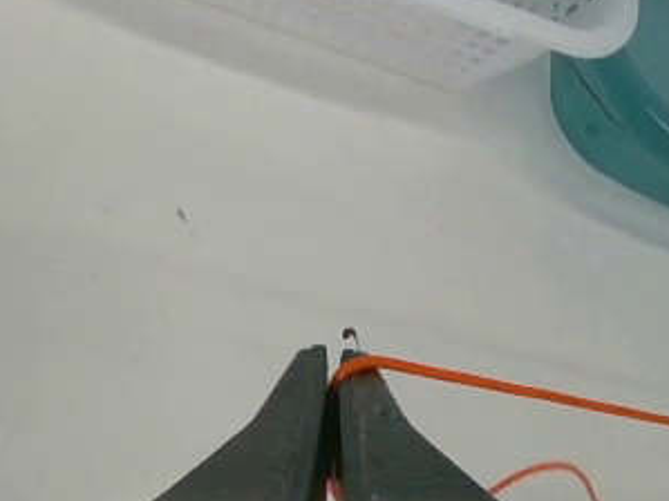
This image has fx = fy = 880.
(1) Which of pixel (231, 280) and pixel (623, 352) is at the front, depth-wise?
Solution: pixel (231, 280)
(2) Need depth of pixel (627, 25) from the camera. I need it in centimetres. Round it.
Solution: 40
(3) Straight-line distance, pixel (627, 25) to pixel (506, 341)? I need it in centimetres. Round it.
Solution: 16
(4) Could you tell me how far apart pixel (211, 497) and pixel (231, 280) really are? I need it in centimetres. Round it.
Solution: 32
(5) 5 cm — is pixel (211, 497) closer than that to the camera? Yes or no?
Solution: No
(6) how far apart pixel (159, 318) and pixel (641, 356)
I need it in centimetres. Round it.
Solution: 25
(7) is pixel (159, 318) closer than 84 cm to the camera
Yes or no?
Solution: Yes
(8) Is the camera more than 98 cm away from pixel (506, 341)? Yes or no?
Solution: No
